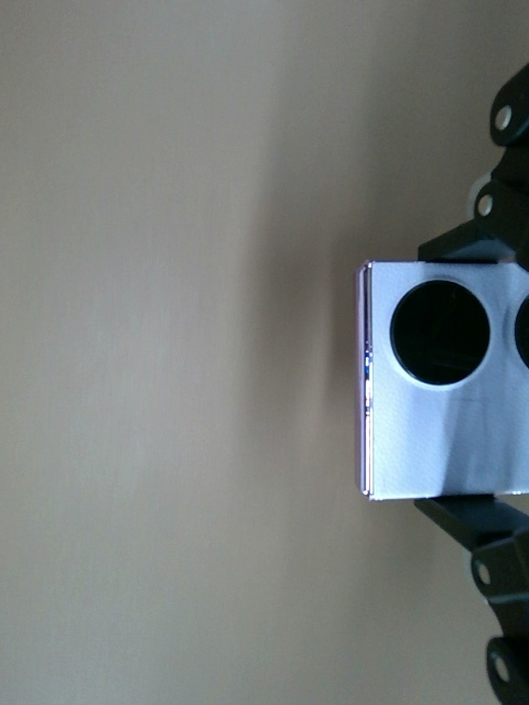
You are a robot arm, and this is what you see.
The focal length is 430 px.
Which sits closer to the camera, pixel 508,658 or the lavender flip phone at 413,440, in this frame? Pixel 508,658
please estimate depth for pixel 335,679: Roughly 25.3 centimetres
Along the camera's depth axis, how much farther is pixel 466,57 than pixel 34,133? Roughly 3.5 centimetres
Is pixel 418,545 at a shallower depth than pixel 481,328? No
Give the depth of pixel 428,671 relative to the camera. Roughly 26.3 centimetres
